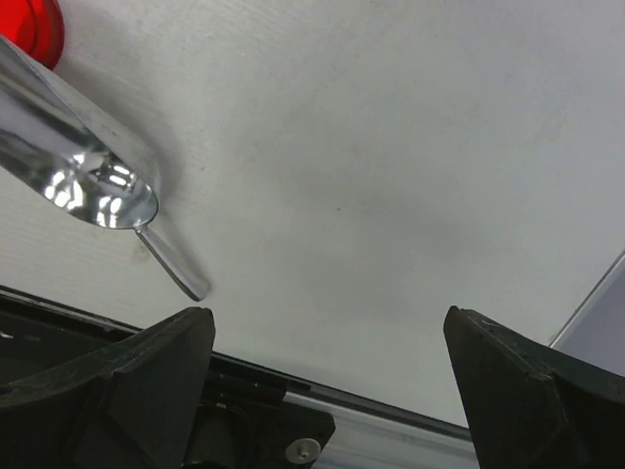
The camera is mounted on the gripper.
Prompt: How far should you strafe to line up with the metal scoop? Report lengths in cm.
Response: 10.9 left

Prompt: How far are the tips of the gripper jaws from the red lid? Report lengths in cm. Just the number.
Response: 19.4

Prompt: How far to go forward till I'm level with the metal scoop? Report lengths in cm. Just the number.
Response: 7.8

